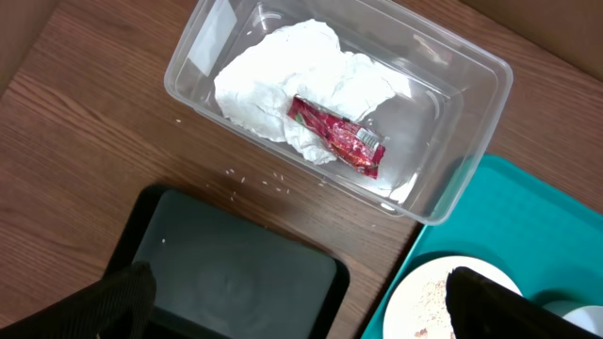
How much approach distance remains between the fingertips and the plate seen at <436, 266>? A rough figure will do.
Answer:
The plate seen at <436, 266>: 23 centimeters.
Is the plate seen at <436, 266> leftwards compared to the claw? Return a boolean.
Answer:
False
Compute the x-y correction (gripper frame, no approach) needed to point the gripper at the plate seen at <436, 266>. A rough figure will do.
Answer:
Move the gripper 17 centimeters to the right and 21 centimeters down.
